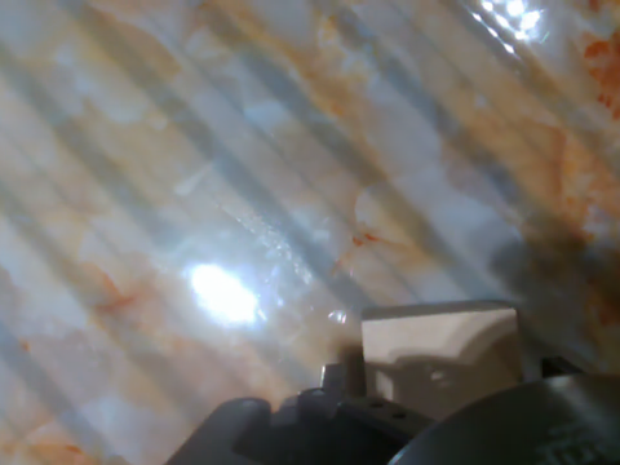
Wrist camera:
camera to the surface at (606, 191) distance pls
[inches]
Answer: I'd say 10.7 in.
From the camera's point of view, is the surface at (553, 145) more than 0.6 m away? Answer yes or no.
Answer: no
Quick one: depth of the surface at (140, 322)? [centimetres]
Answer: Somewhere near 28.3 cm.
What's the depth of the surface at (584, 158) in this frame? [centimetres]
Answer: Its depth is about 27.4 cm.
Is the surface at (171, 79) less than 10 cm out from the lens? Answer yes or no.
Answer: no
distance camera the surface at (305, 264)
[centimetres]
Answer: Its depth is about 27.9 cm.
